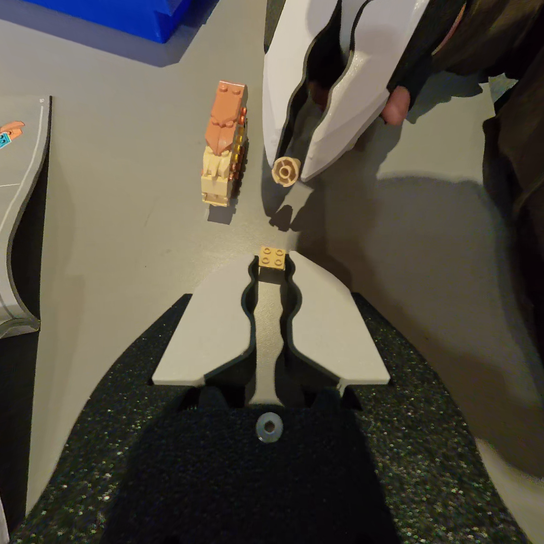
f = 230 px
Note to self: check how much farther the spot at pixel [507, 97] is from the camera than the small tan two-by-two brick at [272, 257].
About 3.8 inches.
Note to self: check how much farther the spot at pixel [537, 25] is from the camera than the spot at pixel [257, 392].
About 2.3 inches.
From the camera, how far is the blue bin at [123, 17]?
About 8.1 inches.
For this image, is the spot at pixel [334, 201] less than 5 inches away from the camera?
No.
